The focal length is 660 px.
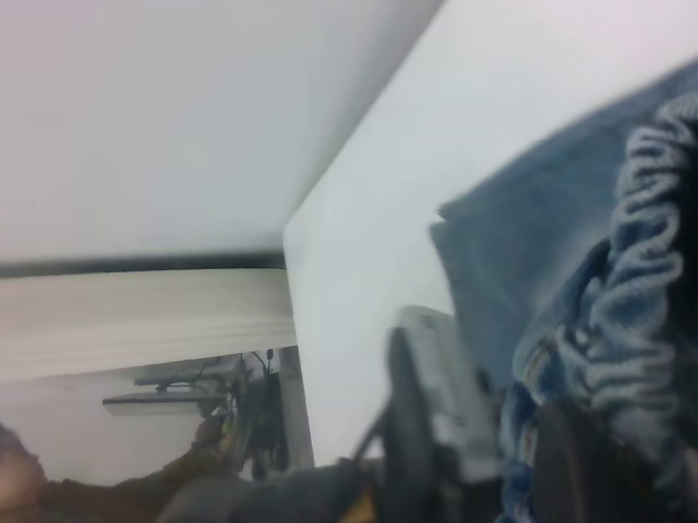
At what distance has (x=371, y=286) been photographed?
0.708 meters

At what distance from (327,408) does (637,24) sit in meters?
0.667

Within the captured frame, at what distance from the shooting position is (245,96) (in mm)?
635

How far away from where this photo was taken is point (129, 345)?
3.347 ft

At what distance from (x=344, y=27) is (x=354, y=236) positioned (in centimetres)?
25.0

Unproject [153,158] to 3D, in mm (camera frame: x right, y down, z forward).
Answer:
(-208, -120, 731)

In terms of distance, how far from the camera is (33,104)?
0.588 meters

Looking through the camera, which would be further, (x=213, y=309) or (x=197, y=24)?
(x=213, y=309)

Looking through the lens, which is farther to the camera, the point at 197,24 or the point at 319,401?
the point at 319,401

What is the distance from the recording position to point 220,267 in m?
1.171

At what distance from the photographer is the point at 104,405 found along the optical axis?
2.172m

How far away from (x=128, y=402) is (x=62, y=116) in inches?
68.52

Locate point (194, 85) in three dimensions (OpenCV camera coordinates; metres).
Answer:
(-0.134, -0.165, 0.603)

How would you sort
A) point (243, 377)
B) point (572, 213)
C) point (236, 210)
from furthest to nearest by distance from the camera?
point (243, 377)
point (236, 210)
point (572, 213)

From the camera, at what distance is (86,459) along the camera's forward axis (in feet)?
7.082

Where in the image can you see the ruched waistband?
(644, 295)

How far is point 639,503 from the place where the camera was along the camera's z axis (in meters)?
0.115

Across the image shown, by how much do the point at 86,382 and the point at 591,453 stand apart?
224.7 centimetres
